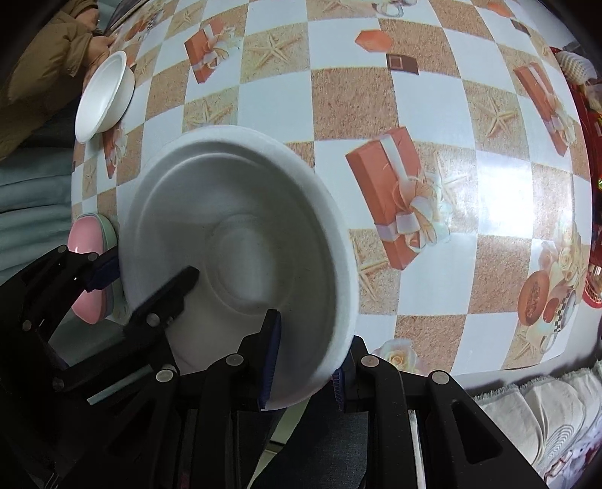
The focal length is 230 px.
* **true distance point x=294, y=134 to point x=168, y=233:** 11.6 centimetres
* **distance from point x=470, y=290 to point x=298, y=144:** 18.1 centimetres
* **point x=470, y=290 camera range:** 15.3 centimetres
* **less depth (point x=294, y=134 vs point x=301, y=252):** point x=301, y=252
